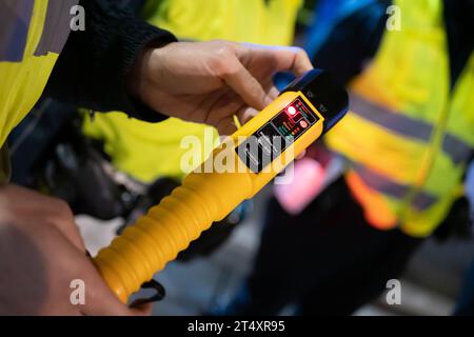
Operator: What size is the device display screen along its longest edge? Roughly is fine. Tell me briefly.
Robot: About 6 centimetres, I think.
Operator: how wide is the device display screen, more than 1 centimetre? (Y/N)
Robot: Y
